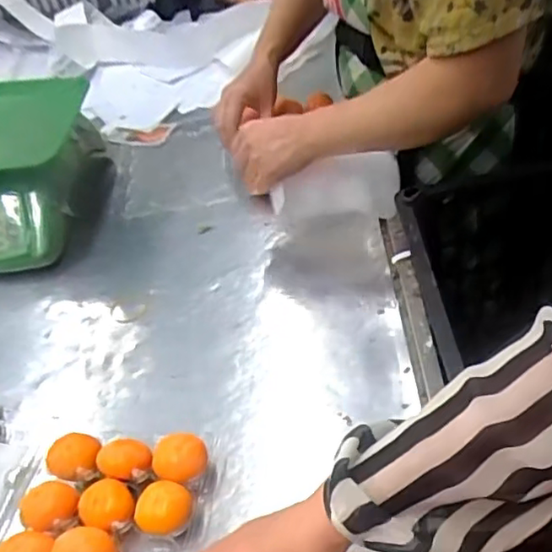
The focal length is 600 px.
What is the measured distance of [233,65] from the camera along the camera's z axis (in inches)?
46.71

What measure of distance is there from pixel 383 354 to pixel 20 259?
19.97 inches

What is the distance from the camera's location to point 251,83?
94.2 cm

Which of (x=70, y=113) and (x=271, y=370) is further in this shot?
(x=70, y=113)

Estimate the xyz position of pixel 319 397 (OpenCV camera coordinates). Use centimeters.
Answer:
(4.9, 13.3, 64.0)

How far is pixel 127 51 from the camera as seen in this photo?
4.342ft

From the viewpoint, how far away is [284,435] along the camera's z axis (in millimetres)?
617

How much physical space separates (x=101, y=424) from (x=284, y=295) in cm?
26.3

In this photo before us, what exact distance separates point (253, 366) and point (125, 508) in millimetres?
212

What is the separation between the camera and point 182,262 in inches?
34.30

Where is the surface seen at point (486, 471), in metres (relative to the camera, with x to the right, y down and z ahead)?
(0.134, 0.125, 0.353)

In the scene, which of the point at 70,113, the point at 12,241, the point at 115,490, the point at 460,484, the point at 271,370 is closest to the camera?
the point at 460,484

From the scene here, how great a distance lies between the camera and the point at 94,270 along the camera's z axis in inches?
35.16

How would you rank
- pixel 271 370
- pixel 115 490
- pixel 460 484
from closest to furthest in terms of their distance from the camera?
pixel 460 484, pixel 115 490, pixel 271 370

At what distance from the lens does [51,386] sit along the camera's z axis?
0.740 m

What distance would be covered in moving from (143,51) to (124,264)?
0.574 metres

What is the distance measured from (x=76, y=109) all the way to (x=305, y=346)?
526 millimetres

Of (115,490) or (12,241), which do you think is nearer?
(115,490)

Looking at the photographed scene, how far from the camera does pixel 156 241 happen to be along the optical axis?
3.017ft

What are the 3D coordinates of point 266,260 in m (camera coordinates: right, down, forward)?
(-0.006, -0.011, 0.832)

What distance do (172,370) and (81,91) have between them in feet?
1.621

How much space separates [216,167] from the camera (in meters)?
0.990

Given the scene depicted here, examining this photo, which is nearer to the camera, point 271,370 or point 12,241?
point 271,370
